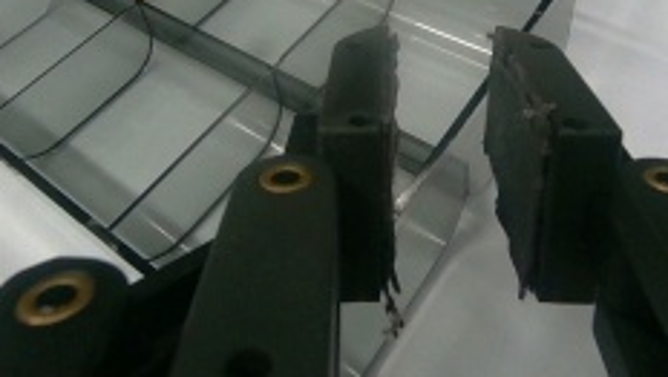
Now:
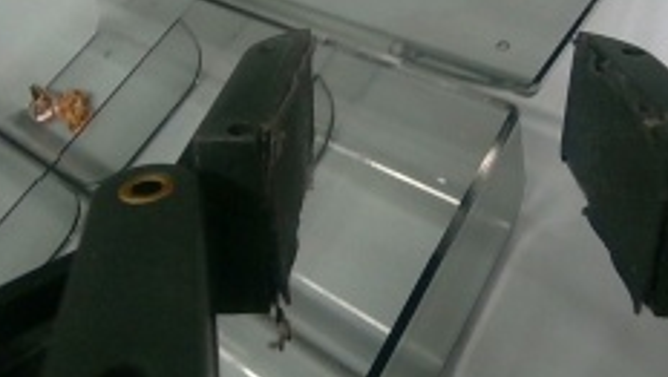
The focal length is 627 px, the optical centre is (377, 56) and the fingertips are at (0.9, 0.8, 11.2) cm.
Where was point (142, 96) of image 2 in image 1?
out of view
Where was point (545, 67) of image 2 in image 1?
out of view
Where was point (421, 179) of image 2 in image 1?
[461, 36]
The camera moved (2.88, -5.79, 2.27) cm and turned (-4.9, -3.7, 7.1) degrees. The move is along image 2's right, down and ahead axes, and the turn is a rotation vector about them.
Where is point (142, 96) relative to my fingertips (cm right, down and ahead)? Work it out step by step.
Match in image 1: out of view, so can't triangulate
Estimated depth ≈ 20.0 cm
Right of the camera = (x - centre x) * depth / focal length = (142 - 377) * 20.0 / 627 = -7.5 cm
Down from the camera = (y - centre y) * depth / focal length = (96 - 56) * 20.0 / 627 = 1.3 cm
Offset = (right, down, depth) - fingertips = (-7.5, 1.3, 20.0) - (0.9, 0.8, 11.2) = (-8.4, 0.5, 8.8) cm
Would closing now pinch that exact spot? no
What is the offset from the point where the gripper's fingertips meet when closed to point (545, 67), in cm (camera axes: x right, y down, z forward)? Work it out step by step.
Match in image 1: out of view, so can't triangulate
Estimated depth ≈ 14.3 cm
Right of the camera = (x - centre x) * depth / focal length = (545 - 377) * 14.3 / 627 = 3.8 cm
Down from the camera = (y - centre y) * depth / focal length = (67 - 56) * 14.3 / 627 = 0.3 cm
Offset = (right, down, depth) - fingertips = (3.8, 0.3, 14.3) - (0.9, 0.8, 11.2) = (2.9, -0.5, 3.1) cm
Would closing now pinch that exact spot? no
